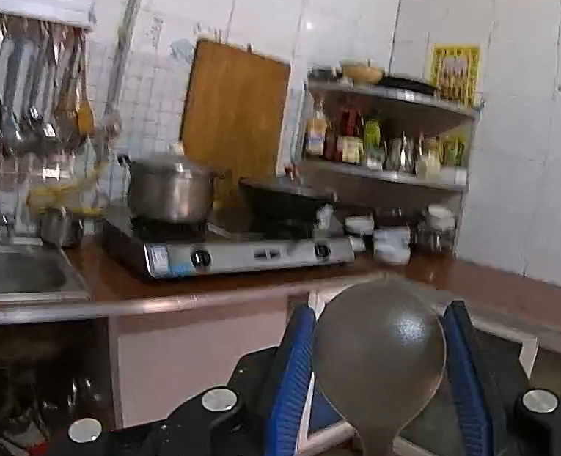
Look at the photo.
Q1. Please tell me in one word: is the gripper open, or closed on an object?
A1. Closed

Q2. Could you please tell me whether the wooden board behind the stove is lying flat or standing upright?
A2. The wooden board is standing upright, leaning against the tiled wall.

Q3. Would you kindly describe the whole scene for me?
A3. This is a kitchen with white tiled walls and a brown countertop holding a stove with cookware on it. Utensils hang on the left near a sink, and corner shelves on the right hold bottles and containers. In the foreground, a gripper with blue pads has a rounded grey utensil between its fingers.

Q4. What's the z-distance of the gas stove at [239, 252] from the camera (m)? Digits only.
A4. 1.16

